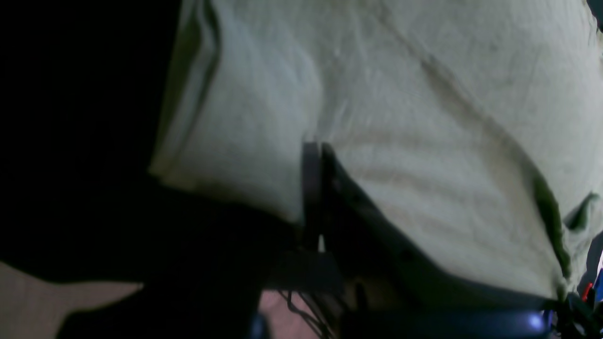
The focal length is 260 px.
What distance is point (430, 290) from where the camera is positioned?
0.054m

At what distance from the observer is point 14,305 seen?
0.308ft
